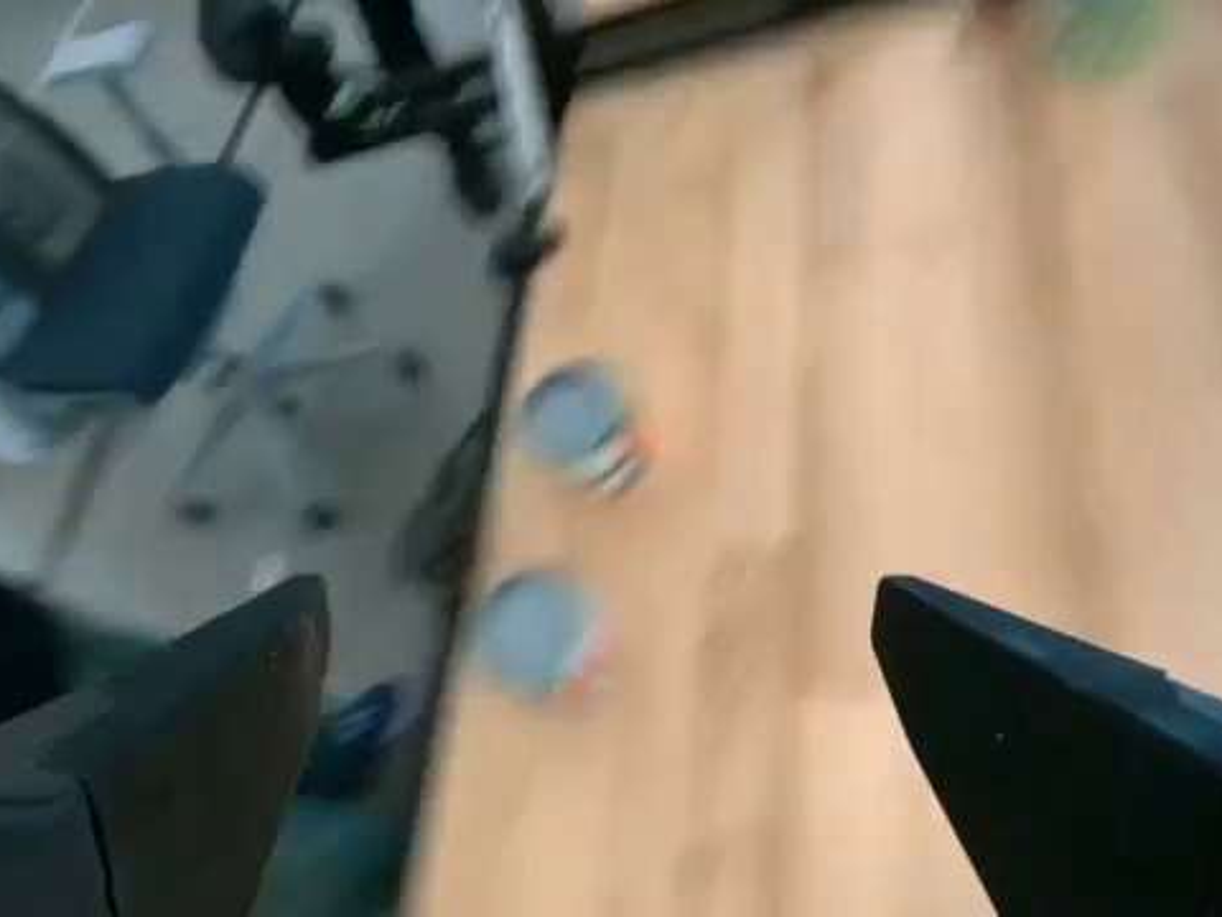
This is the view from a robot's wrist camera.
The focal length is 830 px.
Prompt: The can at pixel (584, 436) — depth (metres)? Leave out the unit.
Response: 0.467

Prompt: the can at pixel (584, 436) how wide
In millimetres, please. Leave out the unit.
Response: 56

